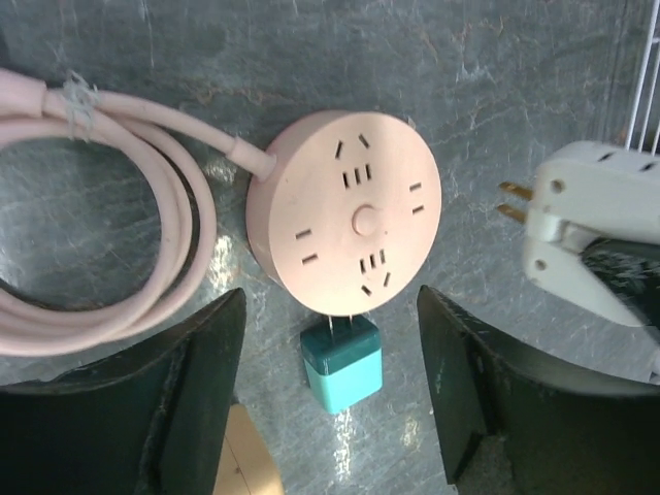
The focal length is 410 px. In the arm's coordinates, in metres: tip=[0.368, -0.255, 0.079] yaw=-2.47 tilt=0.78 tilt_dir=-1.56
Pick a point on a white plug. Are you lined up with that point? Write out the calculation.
White plug: at (588, 222)
Going straight down, the gripper lands at: (287, 269)
Error right in the image ≈ 0.082 m
Error up in the image ≈ 0.027 m
Image right, in the arm's axes = (cos(yaw), sin(yaw)) = (cos(-2.47), sin(-2.47)) = (-0.783, -0.622)
Image up, in the arm's axes = (-sin(yaw), cos(yaw)) = (0.622, -0.783)
Move = error right × image right + error up × image up = 0.082 × (-0.783, -0.622) + 0.027 × (0.622, -0.783) = (-0.047, -0.072) m
New position = tip + move = (0.368, -0.255) + (-0.047, -0.072) = (0.321, -0.327) m
Length of the move = √((-0.047)² + (-0.072)²) = 0.086 m
Lined up (within 0.02 m)? 0.086 ≥ 0.02, so no
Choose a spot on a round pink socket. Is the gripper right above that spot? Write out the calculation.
Round pink socket: at (345, 205)
Going straight down, the gripper lands at: (287, 269)
Error right in the image ≈ 0.031 m
Error up in the image ≈ 0.026 m
Image right, in the arm's axes = (cos(yaw), sin(yaw)) = (cos(-2.47), sin(-2.47)) = (-0.783, -0.622)
Image up, in the arm's axes = (-sin(yaw), cos(yaw)) = (0.622, -0.783)
Move = error right × image right + error up × image up = 0.031 × (-0.783, -0.622) + 0.026 × (0.622, -0.783) = (-0.008, -0.040) m
New position = tip + move = (0.368, -0.255) + (-0.008, -0.040) = (0.360, -0.295) m
Length of the move = √((-0.008)² + (-0.040)²) = 0.041 m
Lined up (within 0.02 m)? 0.041 ≥ 0.02, so no
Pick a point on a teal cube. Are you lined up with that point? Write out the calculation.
Teal cube: at (340, 364)
Going straight down, the gripper lands at: (287, 269)
Error right in the image ≈ 0.031 m
Error up in the image ≈ -0.062 m
Image right, in the arm's axes = (cos(yaw), sin(yaw)) = (cos(-2.47), sin(-2.47)) = (-0.783, -0.622)
Image up, in the arm's axes = (-sin(yaw), cos(yaw)) = (0.622, -0.783)
Move = error right × image right + error up × image up = 0.031 × (-0.783, -0.622) + (-0.062) × (0.622, -0.783) = (-0.063, 0.029) m
New position = tip + move = (0.368, -0.255) + (-0.063, 0.029) = (0.305, -0.226) m
Length of the move = √((-0.063)² + 0.029²) = 0.069 m
Lined up (within 0.02 m)? 0.069 ≥ 0.02, so no
